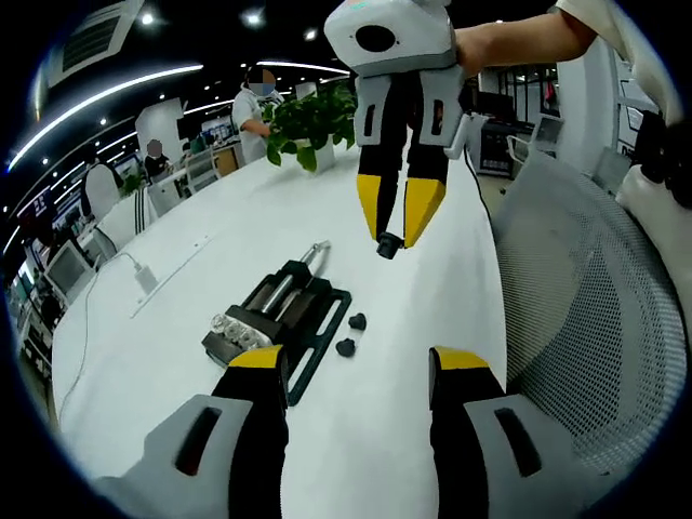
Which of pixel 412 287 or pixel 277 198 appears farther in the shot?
pixel 277 198

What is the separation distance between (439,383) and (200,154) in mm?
3446

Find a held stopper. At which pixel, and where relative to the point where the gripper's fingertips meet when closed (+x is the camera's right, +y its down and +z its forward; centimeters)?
[385, 250], offset (1.7, -6.0, 3.9)

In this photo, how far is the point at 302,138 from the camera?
643 millimetres

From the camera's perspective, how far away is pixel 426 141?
5.01 inches

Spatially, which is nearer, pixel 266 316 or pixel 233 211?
pixel 266 316

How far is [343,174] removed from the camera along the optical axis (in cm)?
69.3

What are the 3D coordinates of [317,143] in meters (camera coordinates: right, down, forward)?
(-0.117, -0.342, 0.658)

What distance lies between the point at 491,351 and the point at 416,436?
11.1 centimetres

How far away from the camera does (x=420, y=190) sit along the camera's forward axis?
5.30 inches

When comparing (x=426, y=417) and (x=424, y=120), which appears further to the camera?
(x=426, y=417)

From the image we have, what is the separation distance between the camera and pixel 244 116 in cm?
128.3

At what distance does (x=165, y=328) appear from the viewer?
0.25 metres

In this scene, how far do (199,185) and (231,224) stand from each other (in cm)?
286.8

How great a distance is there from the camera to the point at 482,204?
433 mm

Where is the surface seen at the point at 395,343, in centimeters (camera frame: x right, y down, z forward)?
(4.1, 9.2, 21.6)

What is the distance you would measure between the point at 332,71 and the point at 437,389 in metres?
6.49

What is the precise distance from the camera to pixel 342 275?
1.024 ft
